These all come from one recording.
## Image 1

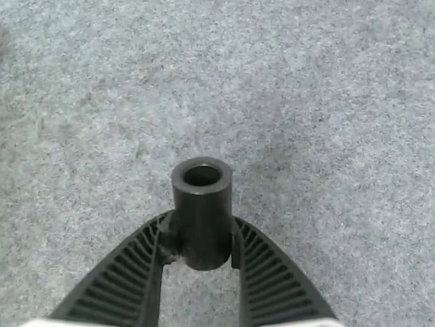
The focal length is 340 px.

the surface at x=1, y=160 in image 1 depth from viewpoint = 27 centimeters
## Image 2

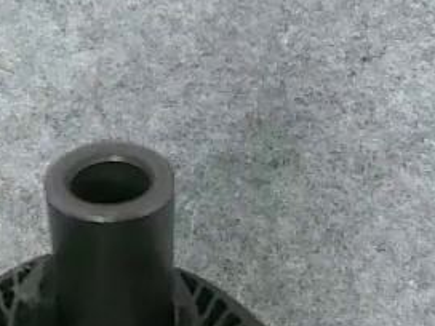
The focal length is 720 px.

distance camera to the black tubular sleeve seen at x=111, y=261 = 11 centimeters
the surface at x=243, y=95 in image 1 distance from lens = 29 centimeters
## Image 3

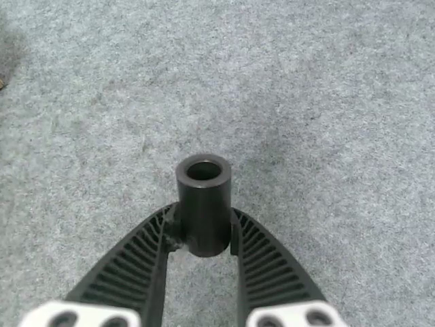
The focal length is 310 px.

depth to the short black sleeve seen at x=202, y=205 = 11 centimeters
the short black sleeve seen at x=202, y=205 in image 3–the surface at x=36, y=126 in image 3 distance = 23 centimeters
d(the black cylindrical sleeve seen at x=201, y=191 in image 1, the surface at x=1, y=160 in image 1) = 23 centimeters
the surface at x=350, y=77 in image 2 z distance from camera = 28 centimeters
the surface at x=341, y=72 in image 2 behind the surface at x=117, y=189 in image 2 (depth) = 15 centimeters
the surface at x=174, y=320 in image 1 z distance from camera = 22 centimeters
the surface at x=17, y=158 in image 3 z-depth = 26 centimeters
